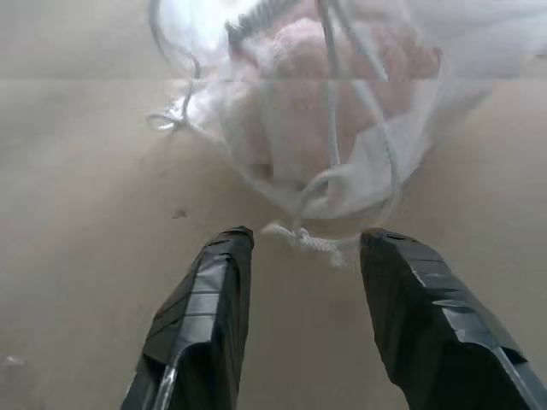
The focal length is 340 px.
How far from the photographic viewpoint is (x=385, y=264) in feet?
0.26

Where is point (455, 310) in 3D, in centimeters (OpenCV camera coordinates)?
(3.3, 1.9, 6.0)

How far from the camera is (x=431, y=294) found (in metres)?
0.06

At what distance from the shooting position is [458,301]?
0.202 feet

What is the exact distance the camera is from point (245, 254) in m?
0.09

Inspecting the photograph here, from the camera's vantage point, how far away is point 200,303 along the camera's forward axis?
62mm

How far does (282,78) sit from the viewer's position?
0.12 meters

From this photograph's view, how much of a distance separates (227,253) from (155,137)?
151 mm

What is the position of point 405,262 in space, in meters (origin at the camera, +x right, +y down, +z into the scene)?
(0.029, 0.012, 0.071)

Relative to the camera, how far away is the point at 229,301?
0.212ft

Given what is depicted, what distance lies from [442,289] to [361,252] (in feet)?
0.12

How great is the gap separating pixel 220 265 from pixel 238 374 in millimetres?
25

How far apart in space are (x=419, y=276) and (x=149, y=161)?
168 millimetres

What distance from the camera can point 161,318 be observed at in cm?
6.3

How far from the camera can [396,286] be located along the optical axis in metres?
0.07

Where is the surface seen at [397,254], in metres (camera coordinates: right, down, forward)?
(0.029, 0.011, 0.075)
